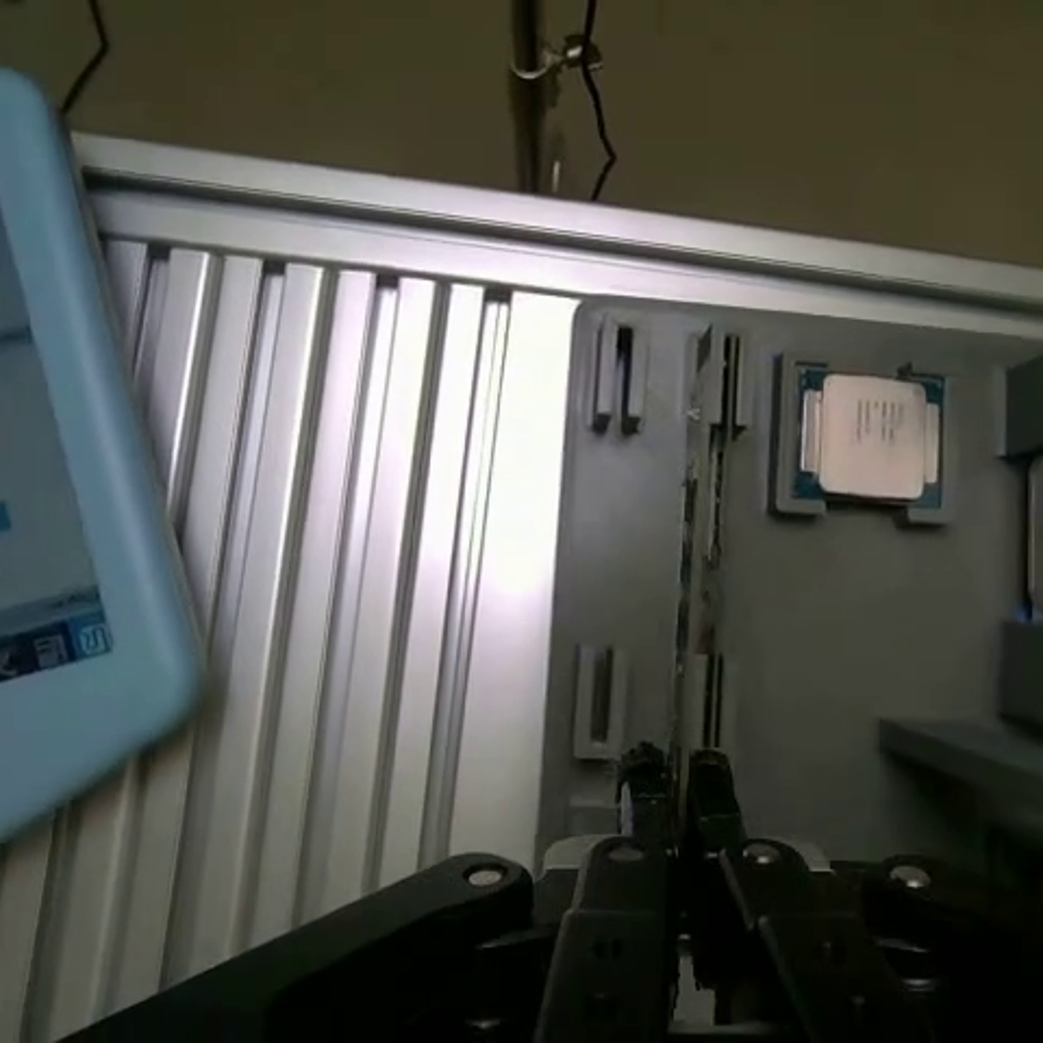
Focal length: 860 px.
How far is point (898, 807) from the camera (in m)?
0.29
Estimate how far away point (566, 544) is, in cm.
29.5
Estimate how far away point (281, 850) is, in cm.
28.4
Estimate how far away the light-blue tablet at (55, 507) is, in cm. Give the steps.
Physical size ≈ 20.8 cm
Endpoints: (55, 114), (55, 805)
Size in pixels = 805 - 114 = 691 px
Depth = focal length × physical size / size in pixels = 860 × 20.8 / 691 = 25.9 cm
